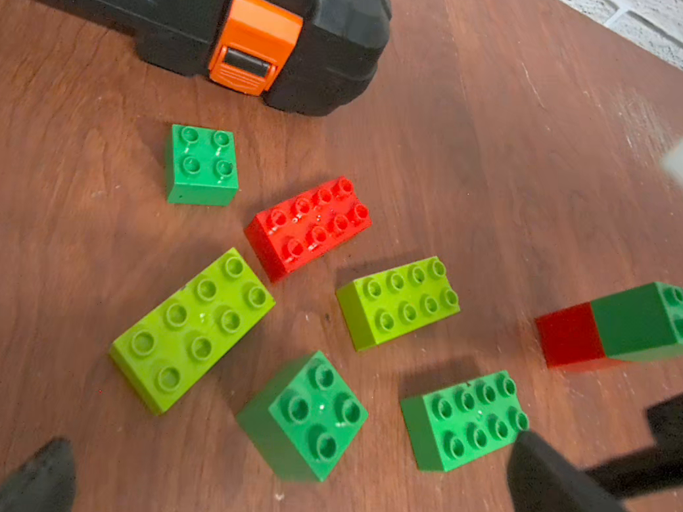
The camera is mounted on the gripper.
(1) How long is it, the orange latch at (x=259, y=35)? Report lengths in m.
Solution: 0.051 m.
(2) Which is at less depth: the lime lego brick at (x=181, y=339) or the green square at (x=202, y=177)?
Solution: The lime lego brick.
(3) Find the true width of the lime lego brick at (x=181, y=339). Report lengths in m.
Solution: 0.031 m.
